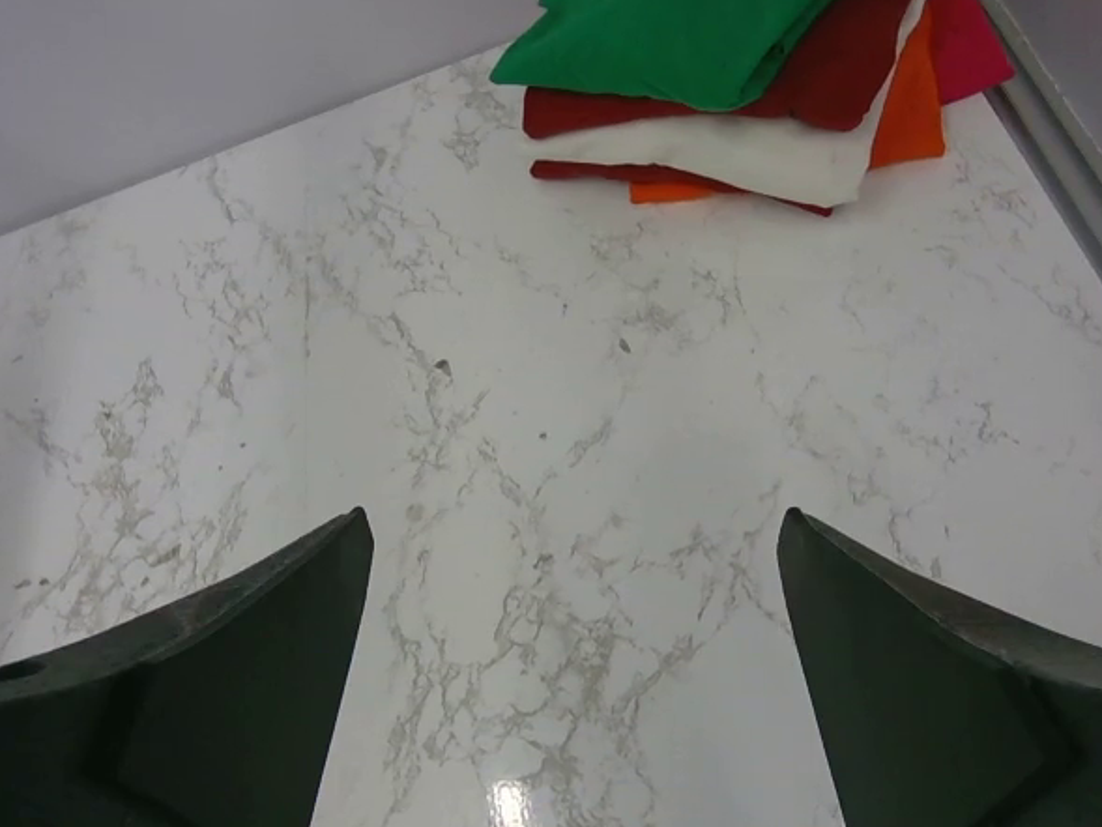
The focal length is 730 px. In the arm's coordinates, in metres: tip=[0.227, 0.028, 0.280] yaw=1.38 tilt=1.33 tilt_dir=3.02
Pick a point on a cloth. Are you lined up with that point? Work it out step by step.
Cloth: at (702, 43)
Where the gripper would land if lowered straight down: (719, 686)
Error right in the picture ≈ 0.034 m, ignoring height (the point only appears left of the landing spot because of the viewpoint)
Error up in the picture ≈ 0.312 m
Picture right, in the arm's axes = (cos(yaw), sin(yaw)) = (cos(1.38), sin(1.38)) = (0.190, 0.982)
Picture up, in the arm's axes = (-sin(yaw), cos(yaw)) = (-0.982, 0.190)
Move = error right × picture right + error up × picture up = 0.034 × (0.190, 0.982) + 0.312 × (-0.982, 0.190) = (-0.300, 0.093) m
Goal = tip + move = (0.227, 0.028) + (-0.300, 0.093) = (-0.073, 0.121) m
Distance to move = √((-0.300)² + 0.093²) = 0.314 m
Lined up (within 0.02 m)? 0.314 ≥ 0.02, so no
